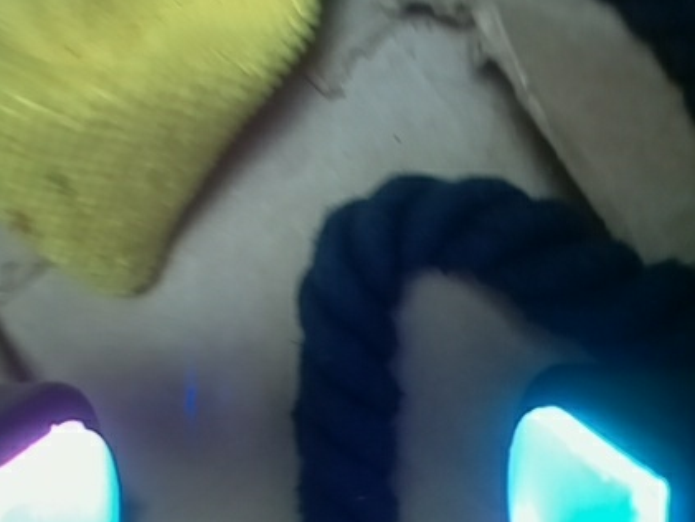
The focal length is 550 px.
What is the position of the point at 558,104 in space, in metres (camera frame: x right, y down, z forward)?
(0.035, -0.025, 0.090)

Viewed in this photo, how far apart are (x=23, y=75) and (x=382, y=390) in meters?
0.070

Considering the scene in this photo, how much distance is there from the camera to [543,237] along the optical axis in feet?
0.282

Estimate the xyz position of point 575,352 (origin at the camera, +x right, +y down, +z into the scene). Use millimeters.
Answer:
(38, 15, 94)

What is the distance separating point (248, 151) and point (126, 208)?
0.023m

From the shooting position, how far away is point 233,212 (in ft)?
0.297

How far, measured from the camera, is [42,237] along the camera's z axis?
2.82 inches

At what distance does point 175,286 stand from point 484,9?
69 mm

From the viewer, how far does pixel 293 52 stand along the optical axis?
0.080m

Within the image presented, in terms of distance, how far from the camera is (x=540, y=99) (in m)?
0.090

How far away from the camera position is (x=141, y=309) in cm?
9.0

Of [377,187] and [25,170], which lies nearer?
[25,170]

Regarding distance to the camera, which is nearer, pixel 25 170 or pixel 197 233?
pixel 25 170

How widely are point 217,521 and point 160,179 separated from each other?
0.195ft

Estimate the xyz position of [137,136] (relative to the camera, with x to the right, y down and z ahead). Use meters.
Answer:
(-0.028, -0.017, 0.070)

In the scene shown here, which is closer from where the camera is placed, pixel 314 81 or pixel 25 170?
pixel 25 170

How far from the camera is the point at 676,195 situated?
9.2 centimetres

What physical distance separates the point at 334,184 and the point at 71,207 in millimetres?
41

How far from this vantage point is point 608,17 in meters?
0.090

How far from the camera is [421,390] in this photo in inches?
3.67

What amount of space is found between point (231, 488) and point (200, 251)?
4.1 centimetres
